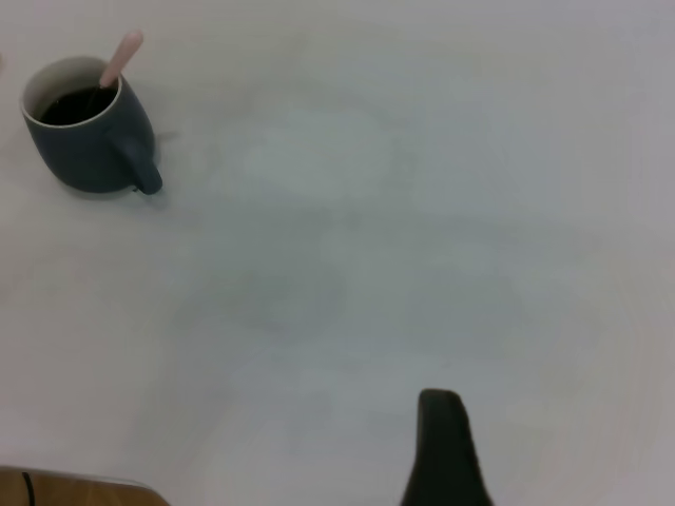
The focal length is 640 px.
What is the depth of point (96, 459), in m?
0.471
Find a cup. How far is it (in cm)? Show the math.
Pixel: (90, 148)
Edges: (42, 158), (143, 108)
Span in the image = √((143 − 42)² + (158 − 108)²) = 113 px
True span ≈ 9.5 cm
Distance = focal length × true span ÷ span in the image = 640 × 9.5 ÷ 113 = 53.8 cm
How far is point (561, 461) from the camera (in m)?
0.477
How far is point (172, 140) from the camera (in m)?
0.617
